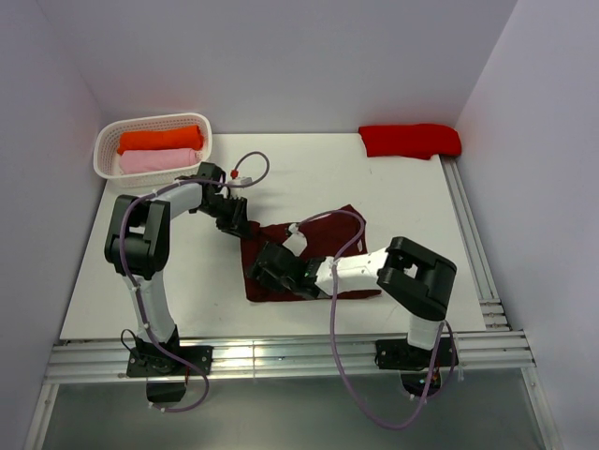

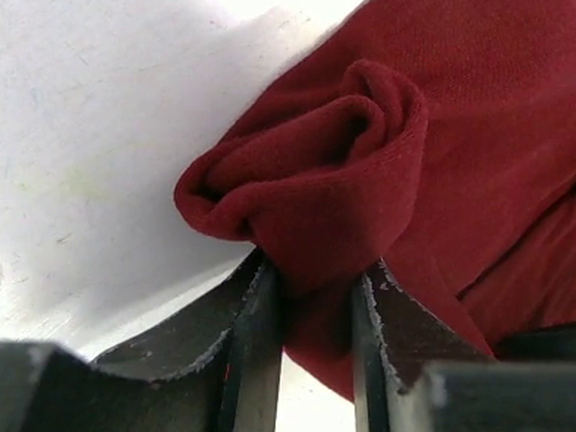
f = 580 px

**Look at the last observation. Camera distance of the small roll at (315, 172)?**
0.131 m

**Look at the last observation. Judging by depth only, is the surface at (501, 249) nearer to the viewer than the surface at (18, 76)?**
no

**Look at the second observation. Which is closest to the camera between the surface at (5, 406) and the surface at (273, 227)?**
the surface at (5, 406)

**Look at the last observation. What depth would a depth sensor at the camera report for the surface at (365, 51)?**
0.135 m

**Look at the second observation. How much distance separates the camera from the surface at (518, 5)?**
0.142 m

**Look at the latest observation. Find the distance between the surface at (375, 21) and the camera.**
0.134 m

